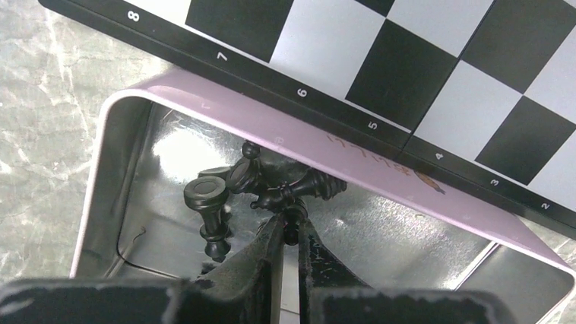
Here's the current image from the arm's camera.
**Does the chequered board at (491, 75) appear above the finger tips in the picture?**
Yes.

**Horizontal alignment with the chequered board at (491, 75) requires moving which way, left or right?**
Right.

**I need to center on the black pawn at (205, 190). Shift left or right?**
Left.

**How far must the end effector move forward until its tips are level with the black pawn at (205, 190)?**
~0.3 inches.

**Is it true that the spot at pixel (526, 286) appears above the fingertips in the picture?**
No.

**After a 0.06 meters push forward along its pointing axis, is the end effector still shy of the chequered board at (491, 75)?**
No.

